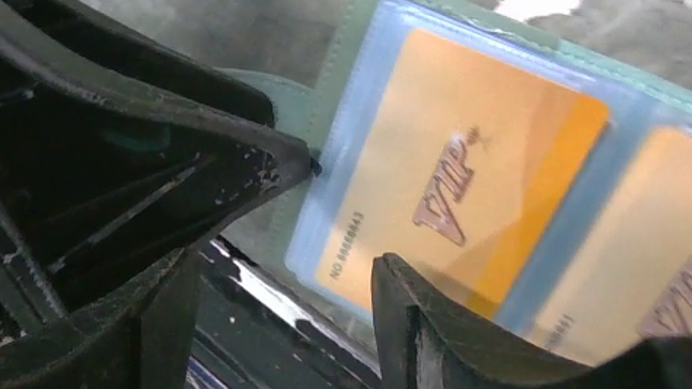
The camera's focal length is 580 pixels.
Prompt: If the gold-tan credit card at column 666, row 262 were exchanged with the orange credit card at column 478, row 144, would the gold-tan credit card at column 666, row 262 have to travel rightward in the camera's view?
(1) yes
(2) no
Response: 2

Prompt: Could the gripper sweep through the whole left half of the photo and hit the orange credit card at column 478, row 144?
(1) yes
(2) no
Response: 2

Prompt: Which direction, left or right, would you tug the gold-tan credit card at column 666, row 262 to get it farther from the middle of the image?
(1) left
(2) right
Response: 2

